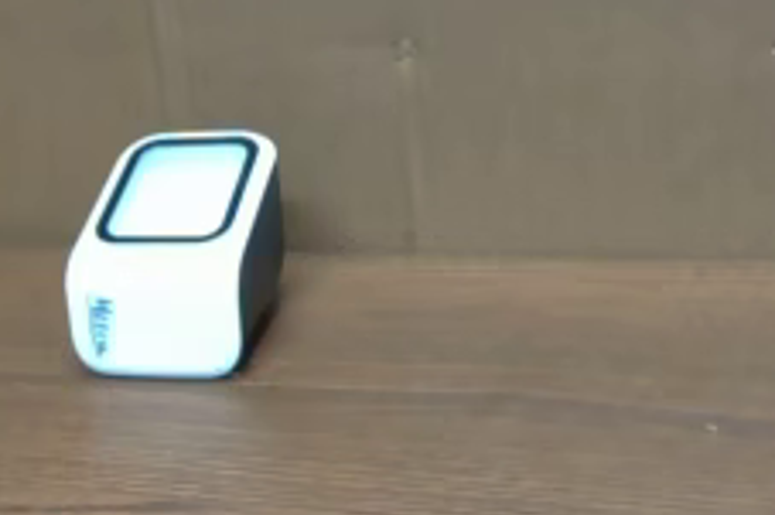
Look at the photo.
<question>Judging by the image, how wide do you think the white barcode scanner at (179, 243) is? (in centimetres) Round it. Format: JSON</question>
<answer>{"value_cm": 11}</answer>
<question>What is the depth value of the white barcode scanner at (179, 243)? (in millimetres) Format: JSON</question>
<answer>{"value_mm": 539}</answer>
